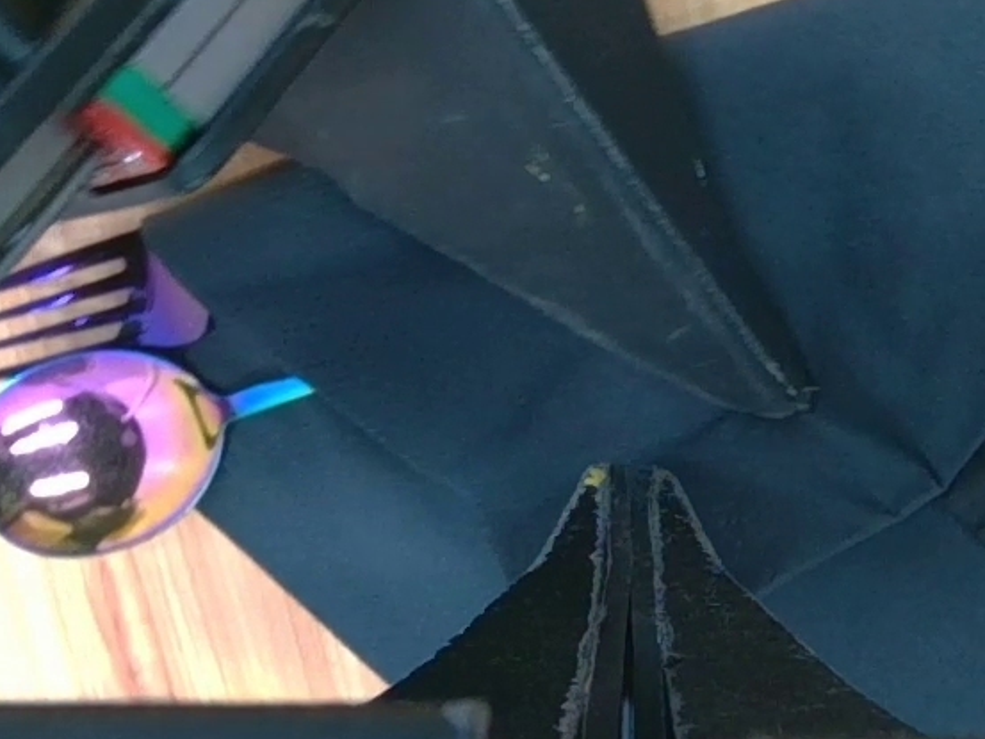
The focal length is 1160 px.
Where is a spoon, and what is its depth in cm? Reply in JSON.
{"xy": [97, 437], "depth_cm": 20.7}
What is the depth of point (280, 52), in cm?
10.4
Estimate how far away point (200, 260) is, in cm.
20.0
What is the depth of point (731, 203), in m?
0.153
